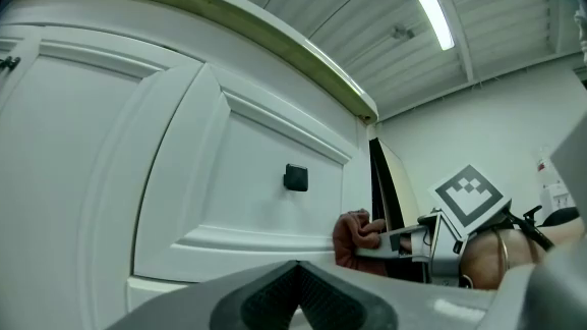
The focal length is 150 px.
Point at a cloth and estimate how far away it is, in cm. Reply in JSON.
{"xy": [353, 240], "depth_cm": 17.9}
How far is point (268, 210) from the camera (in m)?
0.166
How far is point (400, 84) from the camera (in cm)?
189.9
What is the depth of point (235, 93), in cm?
15.3
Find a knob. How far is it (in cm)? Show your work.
Position in the image: (295, 177)
Endpoints: (295, 165), (295, 190)
Span in the image = 190 - 165 = 25 px
Actual span ≈ 2.9 cm
Distance from the camera = focal length × actual span / span in the image = 150 × 2.9 / 25 = 17.4 cm
